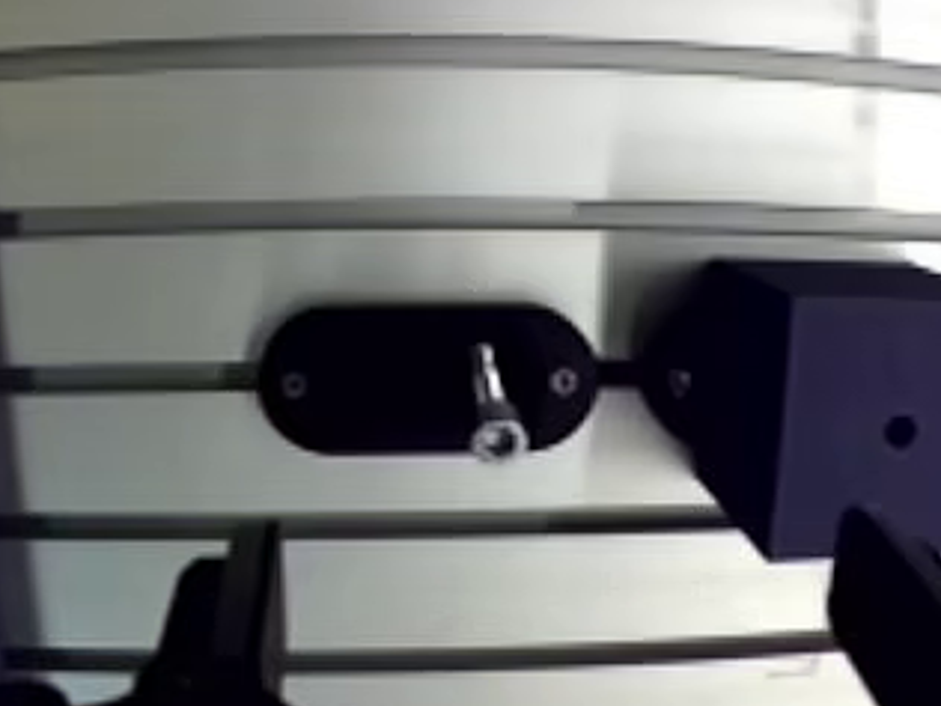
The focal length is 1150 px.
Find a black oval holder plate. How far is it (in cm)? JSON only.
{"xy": [367, 364], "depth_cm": 34.3}
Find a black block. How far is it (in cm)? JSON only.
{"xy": [826, 364], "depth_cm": 28.5}
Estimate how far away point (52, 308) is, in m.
0.349
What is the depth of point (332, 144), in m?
0.336
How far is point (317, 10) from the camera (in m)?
0.325
